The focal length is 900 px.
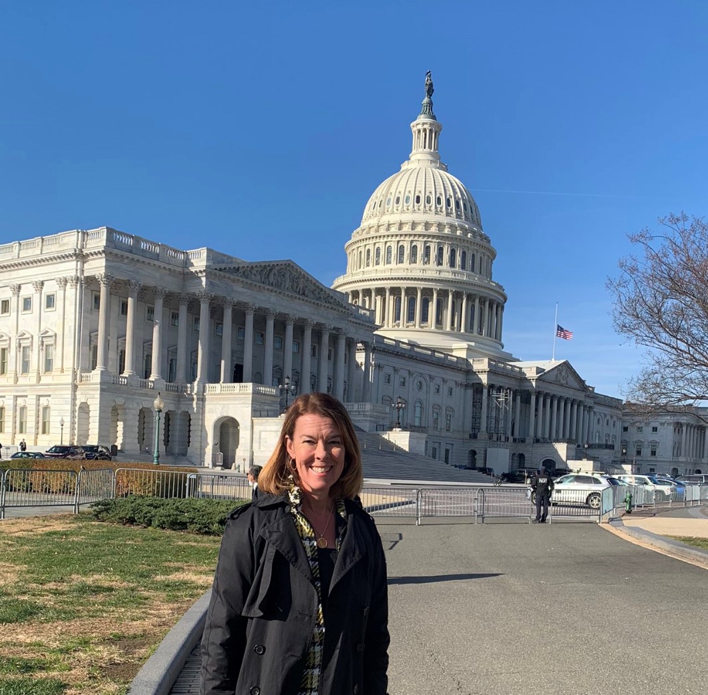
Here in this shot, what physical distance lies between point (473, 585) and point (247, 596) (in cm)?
1190

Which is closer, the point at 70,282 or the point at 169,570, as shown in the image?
the point at 169,570

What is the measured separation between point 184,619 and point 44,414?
60928 millimetres

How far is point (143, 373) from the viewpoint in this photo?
71375 mm

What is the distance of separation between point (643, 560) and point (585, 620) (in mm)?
8662

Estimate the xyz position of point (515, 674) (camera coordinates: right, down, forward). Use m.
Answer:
(1.67, 3.38, 9.31)

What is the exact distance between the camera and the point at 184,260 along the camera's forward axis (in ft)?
237

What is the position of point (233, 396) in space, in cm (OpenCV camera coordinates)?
(-923, 375, 6900)

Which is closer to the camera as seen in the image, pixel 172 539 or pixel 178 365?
pixel 172 539

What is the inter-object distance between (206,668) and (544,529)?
25555 mm

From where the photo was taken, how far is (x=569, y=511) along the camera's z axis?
38.8 m

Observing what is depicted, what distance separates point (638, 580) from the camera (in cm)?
1656

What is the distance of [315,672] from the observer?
4395 mm

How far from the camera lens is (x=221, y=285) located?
7238 cm

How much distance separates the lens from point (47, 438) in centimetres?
6625

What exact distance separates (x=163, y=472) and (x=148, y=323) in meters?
45.3

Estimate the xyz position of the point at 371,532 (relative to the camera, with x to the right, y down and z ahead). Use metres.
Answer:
(0.10, 1.00, 4.85)

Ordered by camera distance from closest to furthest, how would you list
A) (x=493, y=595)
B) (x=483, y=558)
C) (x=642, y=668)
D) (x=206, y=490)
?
1. (x=642, y=668)
2. (x=493, y=595)
3. (x=483, y=558)
4. (x=206, y=490)

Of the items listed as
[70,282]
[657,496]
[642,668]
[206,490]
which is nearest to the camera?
[642,668]

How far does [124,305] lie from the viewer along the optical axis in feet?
232

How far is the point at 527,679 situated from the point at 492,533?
17808mm

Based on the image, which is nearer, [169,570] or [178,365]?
[169,570]

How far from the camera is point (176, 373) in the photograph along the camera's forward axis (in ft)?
242
